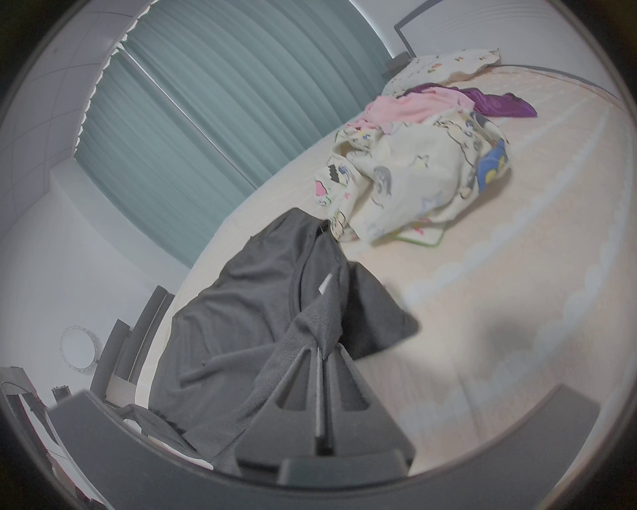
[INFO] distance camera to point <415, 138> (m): 0.120
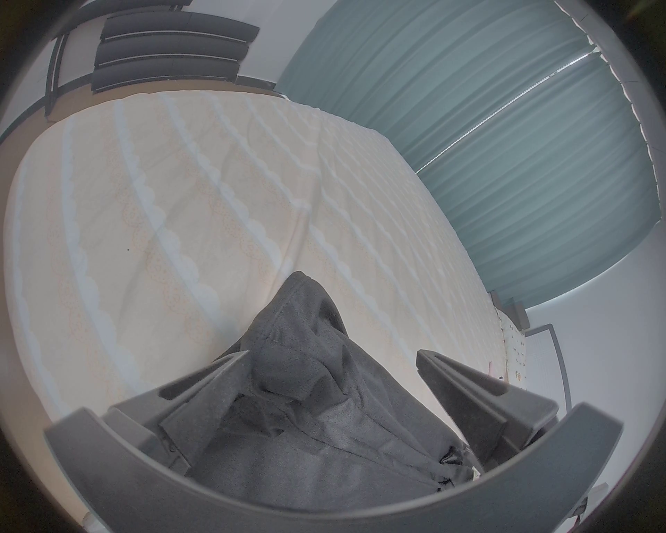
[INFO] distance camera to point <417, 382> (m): 0.230
